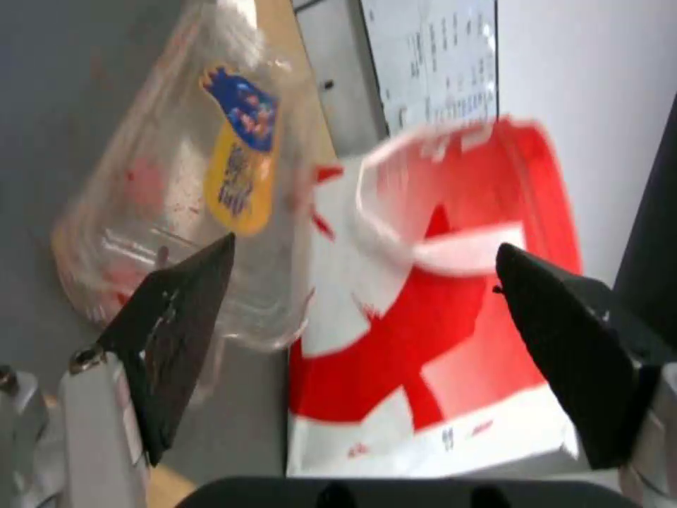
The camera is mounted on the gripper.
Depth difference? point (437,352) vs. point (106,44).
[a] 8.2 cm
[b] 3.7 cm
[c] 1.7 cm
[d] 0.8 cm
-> a
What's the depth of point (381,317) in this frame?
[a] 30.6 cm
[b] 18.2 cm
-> a
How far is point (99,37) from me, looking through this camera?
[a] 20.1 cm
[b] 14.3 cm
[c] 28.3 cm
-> a
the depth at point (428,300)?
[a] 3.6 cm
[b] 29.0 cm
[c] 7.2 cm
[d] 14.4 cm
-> b
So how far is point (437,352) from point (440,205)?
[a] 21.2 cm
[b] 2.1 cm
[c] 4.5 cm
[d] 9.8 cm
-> d
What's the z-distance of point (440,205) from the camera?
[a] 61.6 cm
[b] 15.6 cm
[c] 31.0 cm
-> c
